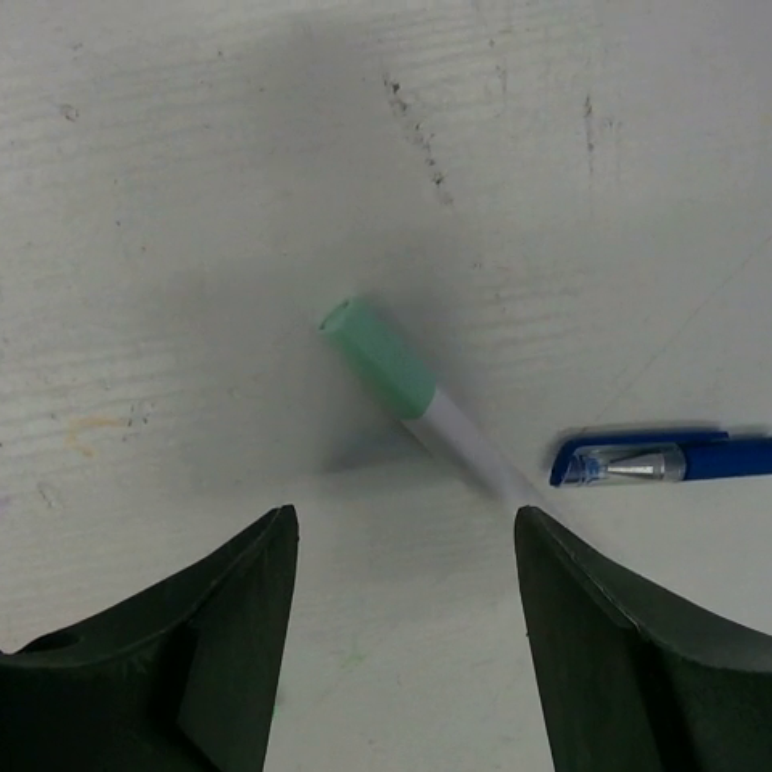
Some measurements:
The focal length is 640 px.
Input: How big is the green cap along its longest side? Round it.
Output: Roughly 3 centimetres
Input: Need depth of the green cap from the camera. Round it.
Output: Roughly 15 centimetres
